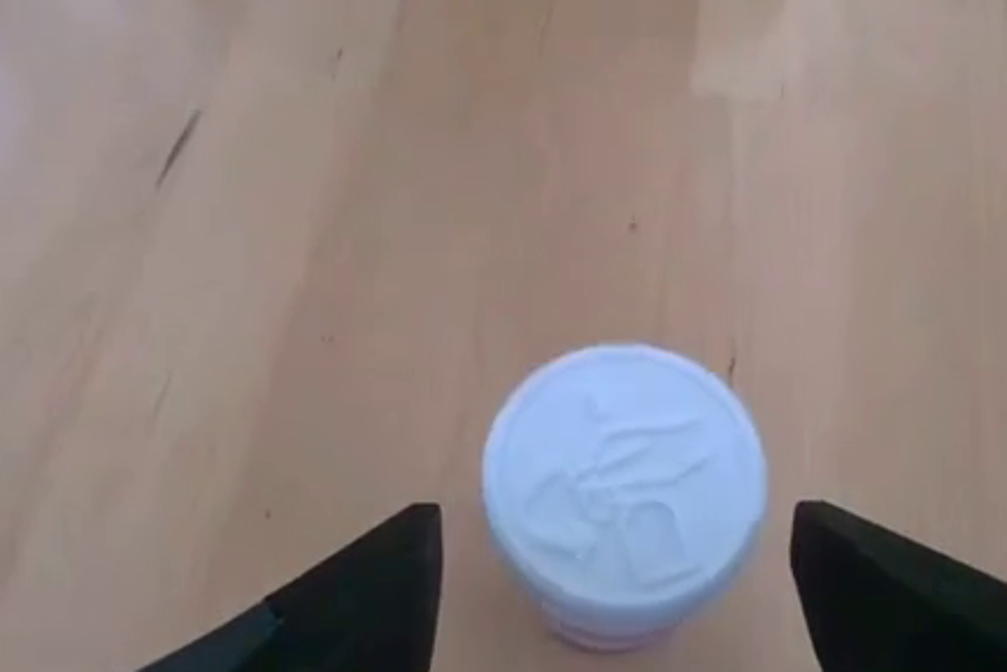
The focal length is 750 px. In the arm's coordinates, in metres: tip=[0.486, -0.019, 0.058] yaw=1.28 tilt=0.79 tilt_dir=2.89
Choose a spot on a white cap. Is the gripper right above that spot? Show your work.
White cap: at (624, 491)
Going straight down, the gripper lands at: (626, 541)
Error right in the image ≈ -0.001 m
Error up in the image ≈ 0.002 m
Image right, in the arm's axes = (cos(yaw), sin(yaw)) = (cos(1.28), sin(1.28)) = (0.287, 0.958)
Image up, in the arm's axes = (-sin(yaw), cos(yaw)) = (-0.958, 0.287)
Move = error right × image right + error up × image up = -0.001 × (0.287, 0.958) + 0.002 × (-0.958, 0.287) = (-0.002, 0.000) m
Goal = tip + move = (0.486, -0.019) + (-0.002, 0.000) = (0.484, -0.019) m
Distance to move = √((-0.002)² + 0.000²) = 0.002 m
Lined up (within 0.02 m)? 0.002 < 0.02, so yes
